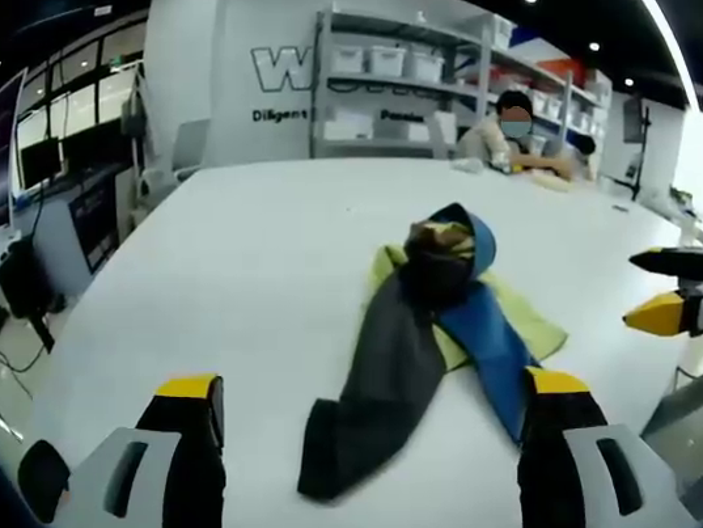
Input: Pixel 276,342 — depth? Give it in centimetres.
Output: Along the camera's viewing axis, pixel 276,342 is 26.0 cm out.
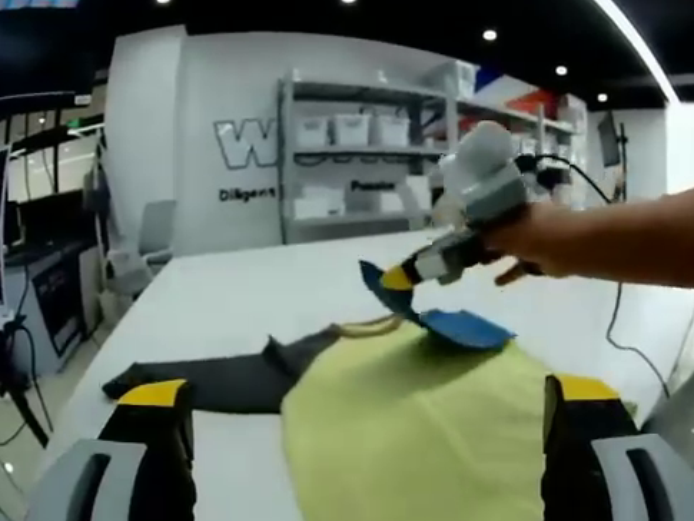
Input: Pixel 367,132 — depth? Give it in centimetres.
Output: Along the camera's viewing axis, pixel 367,132 is 224.2 cm out.
